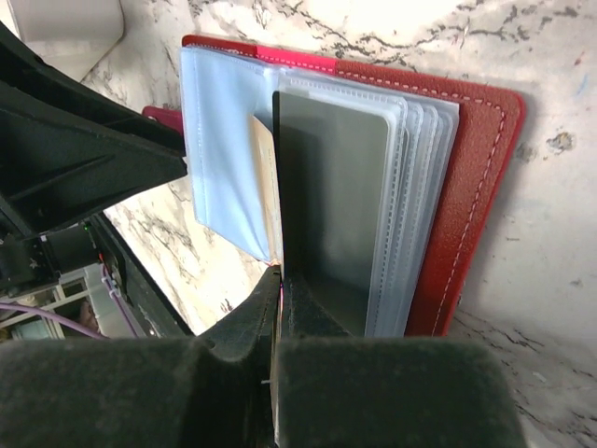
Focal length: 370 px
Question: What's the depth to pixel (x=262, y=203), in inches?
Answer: 6.4 inches

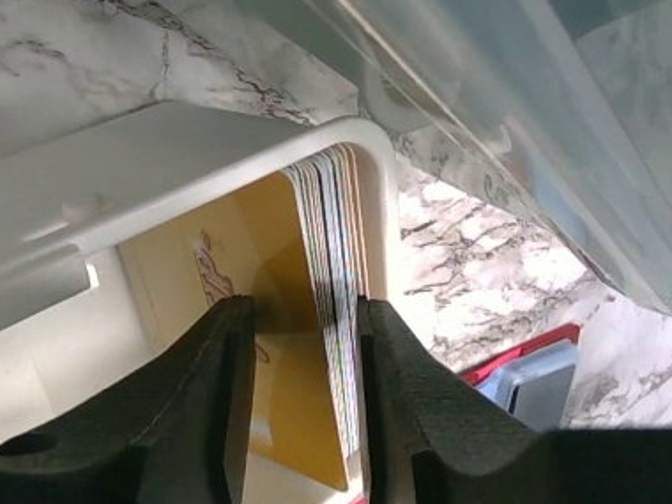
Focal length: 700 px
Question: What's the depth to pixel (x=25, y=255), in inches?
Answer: 4.0 inches

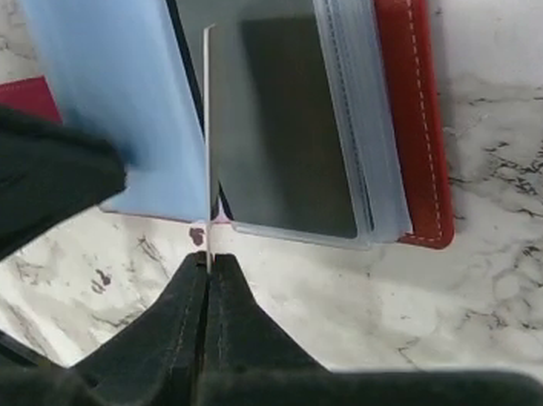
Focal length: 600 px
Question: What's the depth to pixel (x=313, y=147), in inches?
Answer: 6.7 inches

